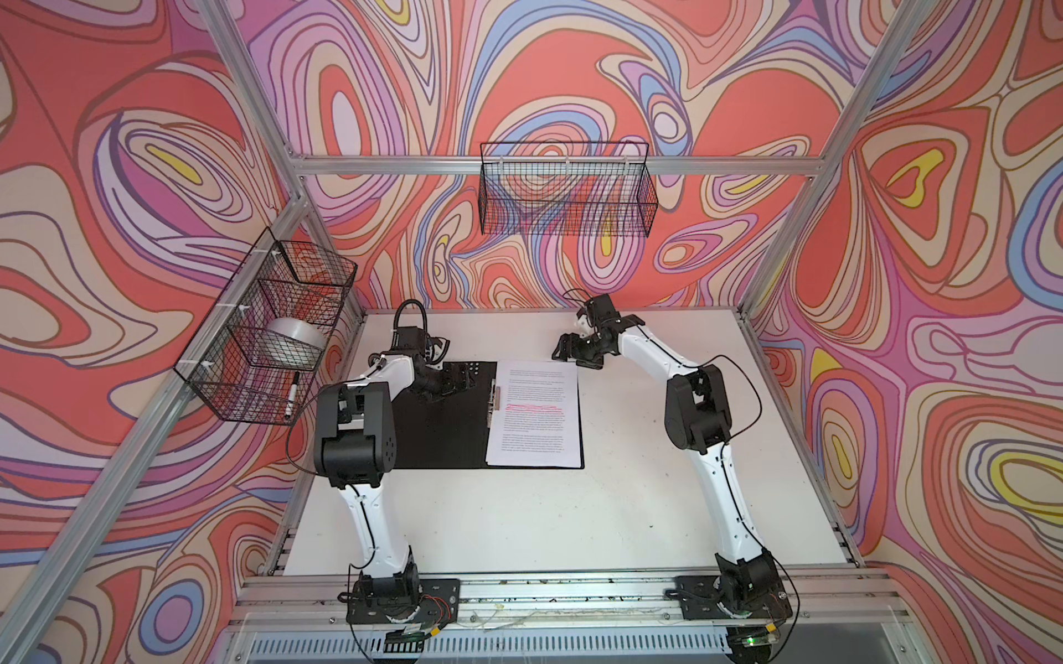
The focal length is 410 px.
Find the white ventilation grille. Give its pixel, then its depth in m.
(700, 644), 0.710 m
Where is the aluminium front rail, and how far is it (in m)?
(863, 597), 0.770 m
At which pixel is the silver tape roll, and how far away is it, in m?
(297, 342), 0.713 m
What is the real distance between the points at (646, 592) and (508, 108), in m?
1.008
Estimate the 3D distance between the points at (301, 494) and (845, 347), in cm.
124.4
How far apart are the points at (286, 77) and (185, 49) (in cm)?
18.4
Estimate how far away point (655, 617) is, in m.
0.738
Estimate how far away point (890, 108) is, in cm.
77.5
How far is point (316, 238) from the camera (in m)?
1.035
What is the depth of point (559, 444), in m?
0.951
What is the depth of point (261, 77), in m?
0.794
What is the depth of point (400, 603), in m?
0.680
